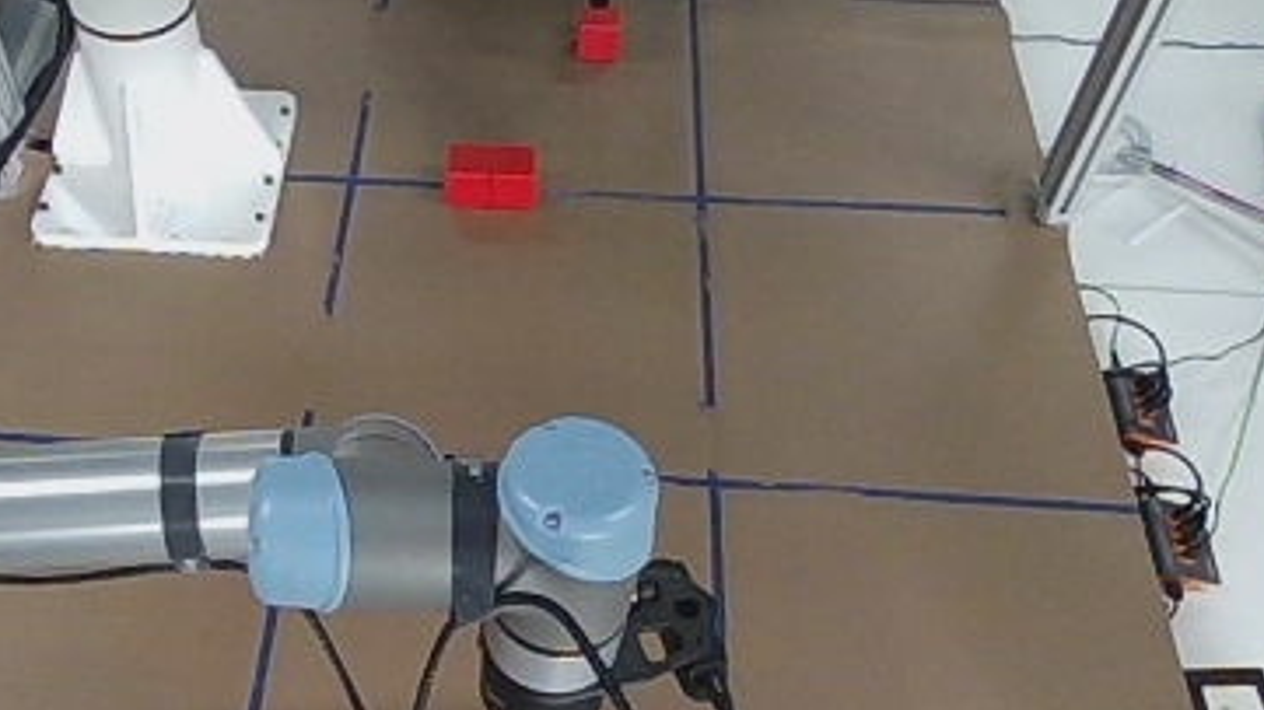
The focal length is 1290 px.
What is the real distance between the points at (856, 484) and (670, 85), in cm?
61.3
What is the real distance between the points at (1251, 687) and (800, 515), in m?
0.42
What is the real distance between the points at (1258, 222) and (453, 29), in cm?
102.3
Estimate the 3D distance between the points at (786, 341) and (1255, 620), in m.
0.53
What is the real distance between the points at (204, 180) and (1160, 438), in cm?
106.9
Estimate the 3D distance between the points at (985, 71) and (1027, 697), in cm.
87.6
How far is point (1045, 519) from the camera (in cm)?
121.4
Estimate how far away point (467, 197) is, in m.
1.45
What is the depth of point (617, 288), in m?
1.39
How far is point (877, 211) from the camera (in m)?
1.45
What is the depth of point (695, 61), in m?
1.62
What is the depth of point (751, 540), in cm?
119.8
